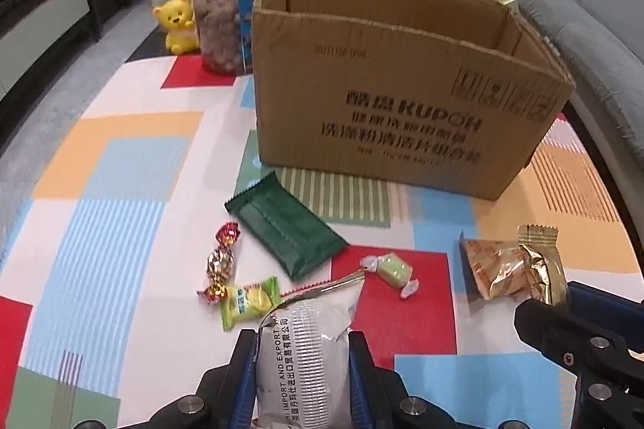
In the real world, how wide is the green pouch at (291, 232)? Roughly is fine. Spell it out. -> five centimetres
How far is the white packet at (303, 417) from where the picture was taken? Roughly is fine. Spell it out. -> ten centimetres
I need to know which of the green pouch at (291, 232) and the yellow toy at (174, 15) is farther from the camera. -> the yellow toy
